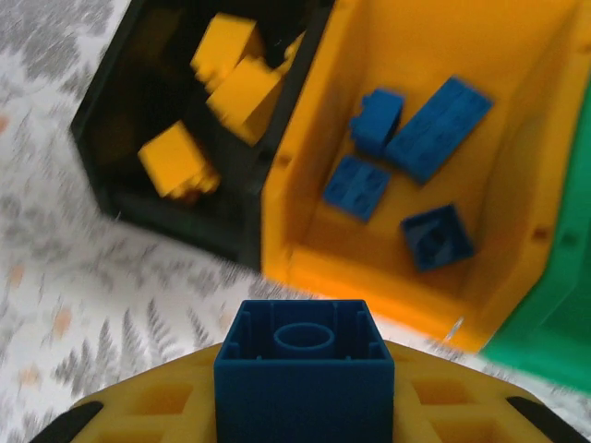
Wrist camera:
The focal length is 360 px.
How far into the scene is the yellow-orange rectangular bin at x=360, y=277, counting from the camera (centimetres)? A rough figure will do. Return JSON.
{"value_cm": 19}
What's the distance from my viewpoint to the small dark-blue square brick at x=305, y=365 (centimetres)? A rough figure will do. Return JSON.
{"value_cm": 6}
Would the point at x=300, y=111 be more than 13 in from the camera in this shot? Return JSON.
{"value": false}
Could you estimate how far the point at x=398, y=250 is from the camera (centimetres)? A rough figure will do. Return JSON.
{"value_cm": 22}
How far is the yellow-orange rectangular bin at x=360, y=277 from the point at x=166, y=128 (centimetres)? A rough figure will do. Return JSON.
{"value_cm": 18}
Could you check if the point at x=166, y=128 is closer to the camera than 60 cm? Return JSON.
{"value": true}
